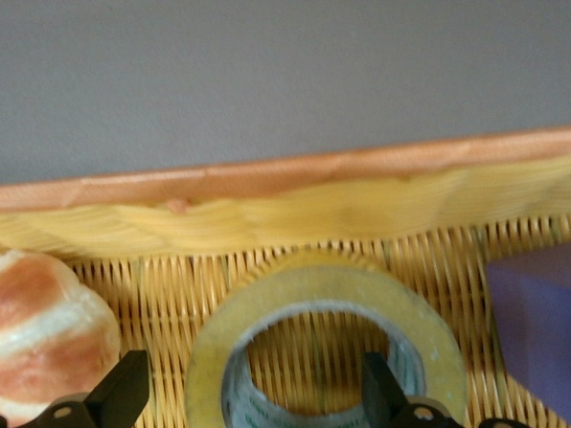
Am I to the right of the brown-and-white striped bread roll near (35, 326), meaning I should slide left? Yes.
